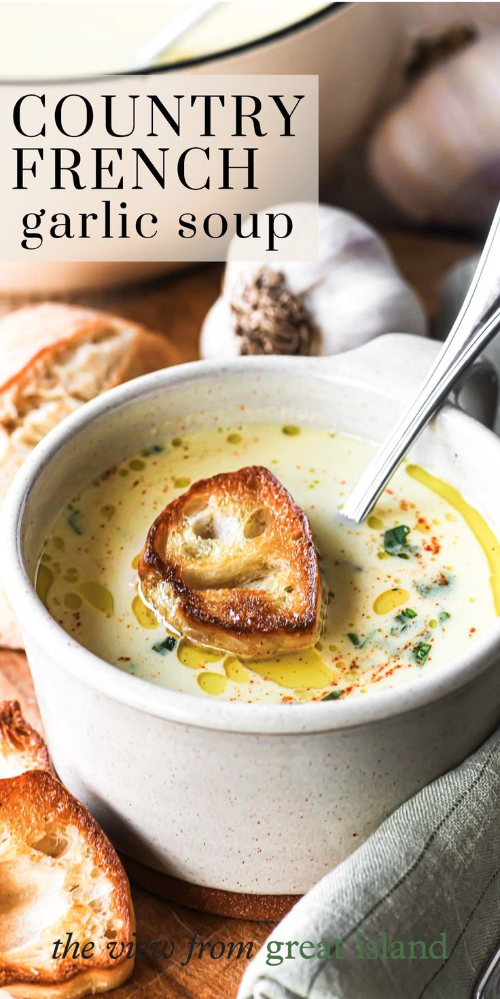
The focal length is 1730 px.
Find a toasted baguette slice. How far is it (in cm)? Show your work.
Position in the image: (235, 565)
Endpoints: (183, 493), (295, 649)
Apparent size = √((295 − 183)² + (649 − 493)²) = 192 px
Real size ≈ 4.6 cm
Depth = focal length × real size / apparent size = 1730 × 4.6 / 192 = 41.4 cm
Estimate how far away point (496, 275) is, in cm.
43.5
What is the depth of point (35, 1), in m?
0.580
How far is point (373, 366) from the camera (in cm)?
45.9
